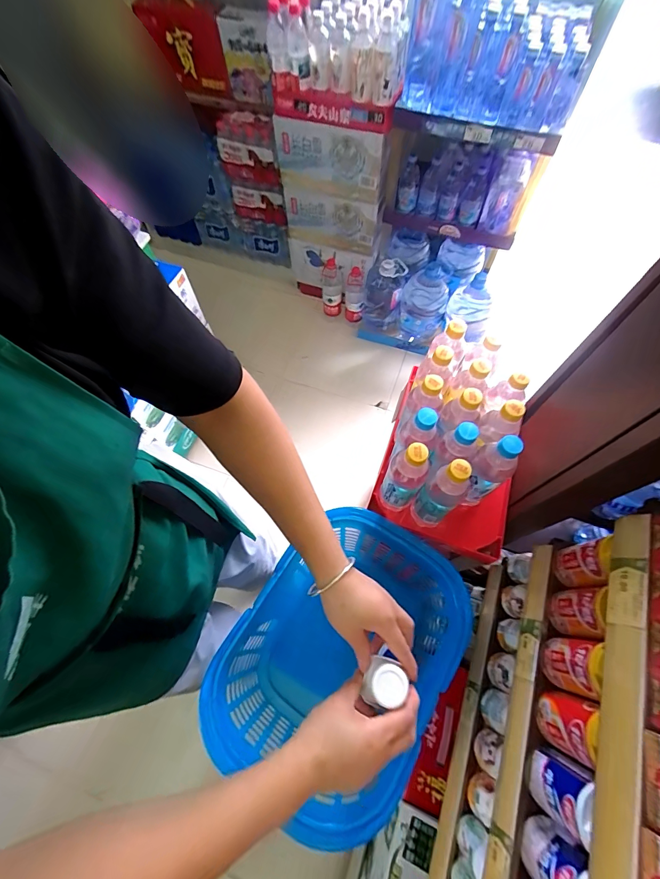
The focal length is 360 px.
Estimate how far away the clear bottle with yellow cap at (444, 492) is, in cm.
58.8
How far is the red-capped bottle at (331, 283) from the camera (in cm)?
168.3
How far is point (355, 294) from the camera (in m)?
1.622
